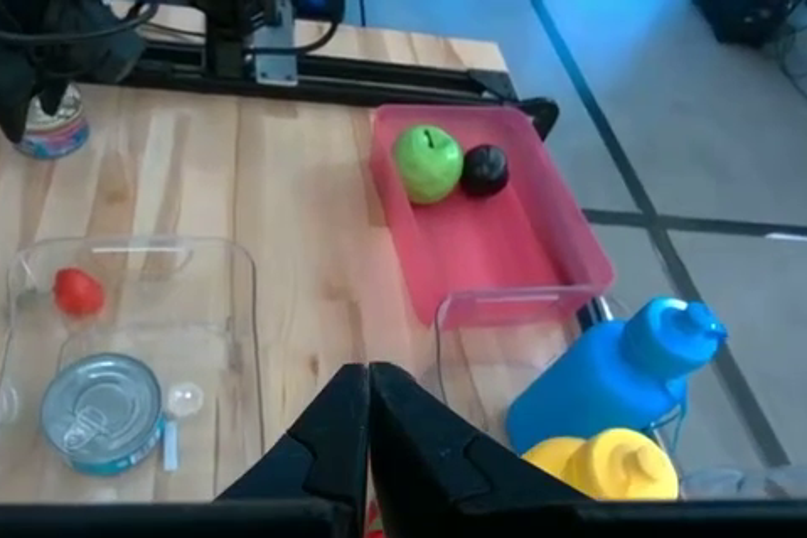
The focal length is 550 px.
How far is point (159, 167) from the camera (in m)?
0.59
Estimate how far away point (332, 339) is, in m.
0.51
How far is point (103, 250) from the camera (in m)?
0.52
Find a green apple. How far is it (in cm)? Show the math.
Pixel: (427, 152)
Endpoints: (416, 125), (444, 197)
Size in pixels = √((444 − 416)² + (197 − 125)²) = 77 px
True size ≈ 8.1 cm
Depth = focal length × true size / size in pixels = 550 × 8.1 / 77 = 57.9 cm
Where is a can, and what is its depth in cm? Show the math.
Pixel: (101, 412)
Endpoints: (62, 369), (148, 455)
Size in pixels = √((148 − 62)² + (455 − 369)²) = 122 px
True size ≈ 9.1 cm
Depth = focal length × true size / size in pixels = 550 × 9.1 / 122 = 41.0 cm
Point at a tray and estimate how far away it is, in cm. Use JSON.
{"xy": [509, 242], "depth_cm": 60.8}
